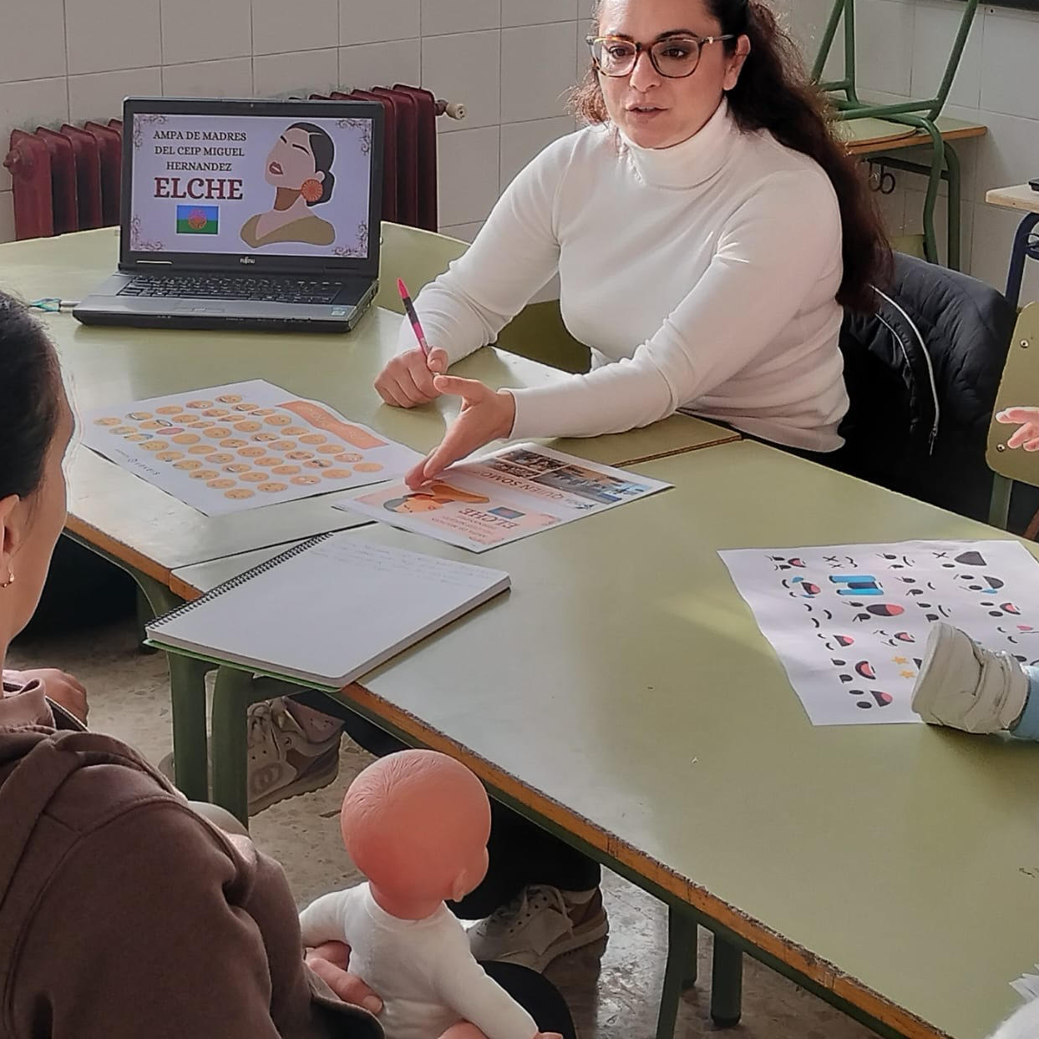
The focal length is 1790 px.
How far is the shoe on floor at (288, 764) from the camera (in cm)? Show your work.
Edge pixels: (279, 697), (279, 804)
Actual span ≈ 15.0 cm
Span in the image = 804 - 697 = 107 px
Depth = focal length * actual span / span in the image = 1790 * 15.0 / 107 = 250.9 cm
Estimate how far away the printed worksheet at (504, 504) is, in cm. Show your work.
Edge pixels: (338, 504), (670, 486)
Actual span ≈ 39.0 cm
Span in the image = sqrt((670 - 338)^2 + (504 - 486)^2) = 332 px
Depth = focal length * actual span / span in the image = 1790 * 39.0 / 332 = 210.3 cm
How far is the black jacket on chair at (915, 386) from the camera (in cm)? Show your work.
Edge pixels: (938, 265), (906, 495)
Actual span ≈ 32.8 cm
Span in the image = sqrt((938 - 906)^2 + (495 - 265)^2) = 232 px
Depth = focal length * actual span / span in the image = 1790 * 32.8 / 232 = 253.1 cm
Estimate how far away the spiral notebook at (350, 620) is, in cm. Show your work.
Edge pixels: (148, 640), (508, 577)
Actual span ≈ 36.5 cm
Span in the image = sqrt((508 - 148)^2 + (640 - 577)^2) = 365 px
Depth = focal length * actual span / span in the image = 1790 * 36.5 / 365 = 179.0 cm
